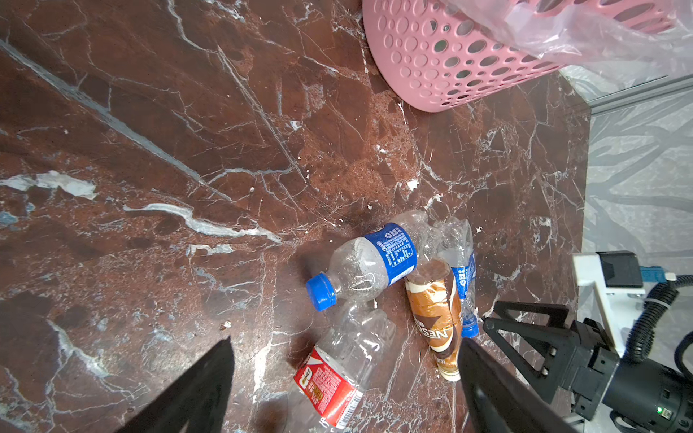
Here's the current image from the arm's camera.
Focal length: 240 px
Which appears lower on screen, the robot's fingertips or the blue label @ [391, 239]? the robot's fingertips
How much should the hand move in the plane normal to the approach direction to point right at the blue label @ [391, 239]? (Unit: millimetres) 50 mm right, then 46 mm down
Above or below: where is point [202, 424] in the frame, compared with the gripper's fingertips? below
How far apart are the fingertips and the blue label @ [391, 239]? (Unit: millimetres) 167 mm
